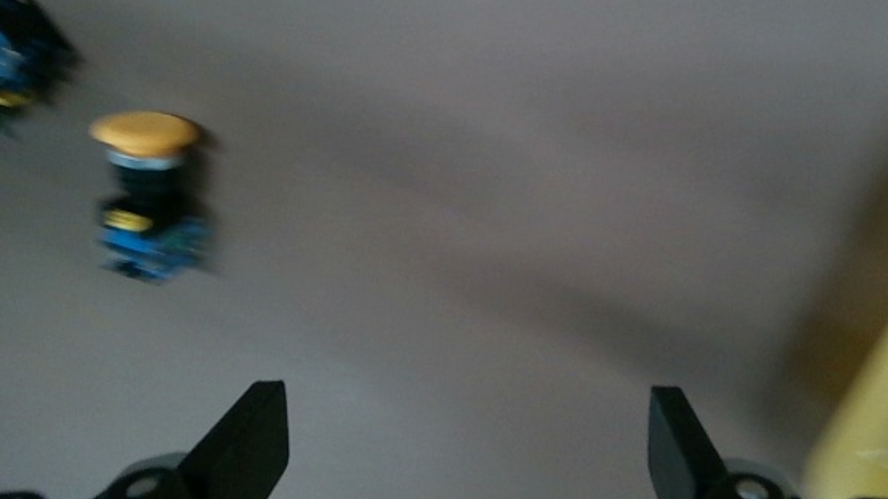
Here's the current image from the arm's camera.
1. Suppose a check flags an error unless the yellow-capped button seen at (139, 133) sits right of the gripper from the camera's view. Would the check pass?
no
2. Looking at this photo's reflection in a mirror, which side of the picture is the yellow-capped button seen at (139, 133) on, right or left?
right
